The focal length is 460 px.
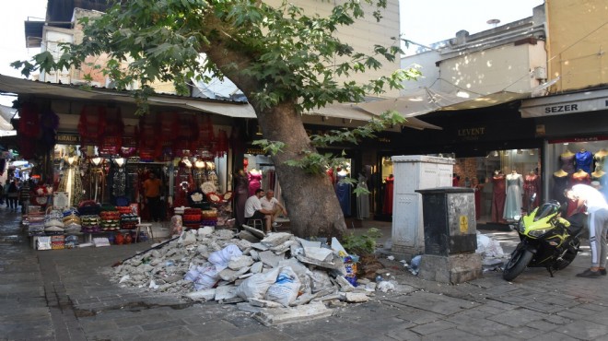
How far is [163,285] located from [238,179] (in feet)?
19.9

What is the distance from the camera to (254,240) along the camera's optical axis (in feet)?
23.3

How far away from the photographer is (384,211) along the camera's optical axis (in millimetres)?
15992

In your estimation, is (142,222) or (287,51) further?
(142,222)

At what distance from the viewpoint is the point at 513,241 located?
35.7ft

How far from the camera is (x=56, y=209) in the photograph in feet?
34.0

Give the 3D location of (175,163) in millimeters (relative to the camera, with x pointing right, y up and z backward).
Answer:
(-3528, 190, -12594)

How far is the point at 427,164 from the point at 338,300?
374 cm

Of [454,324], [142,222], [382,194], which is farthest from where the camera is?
[382,194]

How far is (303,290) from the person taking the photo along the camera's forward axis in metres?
5.43

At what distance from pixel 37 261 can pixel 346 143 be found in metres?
9.33

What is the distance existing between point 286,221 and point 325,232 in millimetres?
6779

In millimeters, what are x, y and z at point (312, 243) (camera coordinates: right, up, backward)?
(121, -1012, -6336)

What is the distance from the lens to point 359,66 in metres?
7.56

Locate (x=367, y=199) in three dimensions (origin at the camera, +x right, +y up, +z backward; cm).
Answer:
(210, -97, -1527)

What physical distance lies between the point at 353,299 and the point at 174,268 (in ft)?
9.18

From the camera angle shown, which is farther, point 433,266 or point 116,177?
point 116,177

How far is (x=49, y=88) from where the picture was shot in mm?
8680

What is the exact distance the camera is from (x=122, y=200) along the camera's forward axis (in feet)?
37.9

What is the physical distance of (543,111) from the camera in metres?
11.3

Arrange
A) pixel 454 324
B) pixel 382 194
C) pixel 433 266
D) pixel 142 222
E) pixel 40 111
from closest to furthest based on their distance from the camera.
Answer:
pixel 454 324
pixel 433 266
pixel 40 111
pixel 142 222
pixel 382 194

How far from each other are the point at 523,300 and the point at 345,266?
2194 mm
